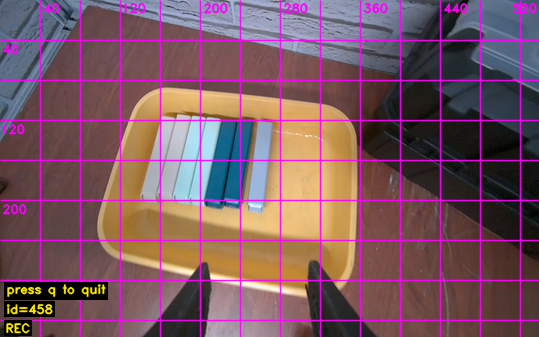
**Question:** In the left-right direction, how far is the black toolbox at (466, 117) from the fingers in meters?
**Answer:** right: 0.200 m

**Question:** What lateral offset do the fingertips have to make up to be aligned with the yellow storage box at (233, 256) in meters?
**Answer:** left: 0.050 m

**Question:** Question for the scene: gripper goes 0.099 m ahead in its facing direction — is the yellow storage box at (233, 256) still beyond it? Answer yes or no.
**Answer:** yes

